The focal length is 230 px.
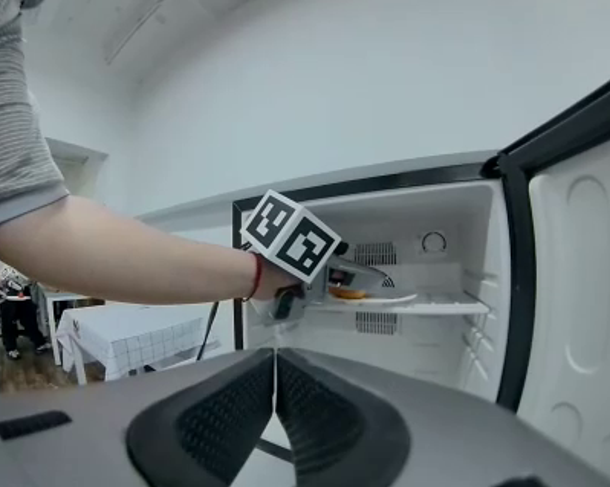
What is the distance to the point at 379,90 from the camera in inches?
36.27

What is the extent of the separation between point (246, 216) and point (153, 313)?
1.32m

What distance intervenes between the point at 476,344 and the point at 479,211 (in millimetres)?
197

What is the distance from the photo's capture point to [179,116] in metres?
1.52

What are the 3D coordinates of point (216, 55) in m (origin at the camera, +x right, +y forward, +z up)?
(-0.640, 1.393, 1.455)

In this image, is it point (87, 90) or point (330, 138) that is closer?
point (330, 138)

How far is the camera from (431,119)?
0.84 meters

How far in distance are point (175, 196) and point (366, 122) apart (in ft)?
4.34

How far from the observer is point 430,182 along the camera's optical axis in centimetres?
27.2

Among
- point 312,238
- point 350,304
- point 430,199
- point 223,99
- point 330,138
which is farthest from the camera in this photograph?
point 223,99

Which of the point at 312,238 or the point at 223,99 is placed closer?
the point at 312,238

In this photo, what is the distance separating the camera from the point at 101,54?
4.897 ft

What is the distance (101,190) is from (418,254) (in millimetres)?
2633

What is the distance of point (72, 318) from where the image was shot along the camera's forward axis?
86.1 centimetres

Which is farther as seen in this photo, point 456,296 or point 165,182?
point 165,182

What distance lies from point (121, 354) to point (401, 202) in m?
1.12

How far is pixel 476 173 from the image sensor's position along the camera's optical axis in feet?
0.82

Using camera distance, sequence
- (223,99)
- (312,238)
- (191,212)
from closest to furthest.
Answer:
(312,238) → (223,99) → (191,212)

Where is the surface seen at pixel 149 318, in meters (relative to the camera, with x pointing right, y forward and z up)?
(-0.902, 1.142, -0.452)

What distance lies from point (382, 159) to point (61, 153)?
294.6 cm

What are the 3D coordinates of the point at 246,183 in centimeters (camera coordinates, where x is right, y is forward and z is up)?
(-31.0, 119.9, 32.4)

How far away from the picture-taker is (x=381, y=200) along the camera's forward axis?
0.32 metres

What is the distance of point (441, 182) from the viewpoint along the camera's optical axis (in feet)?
0.88
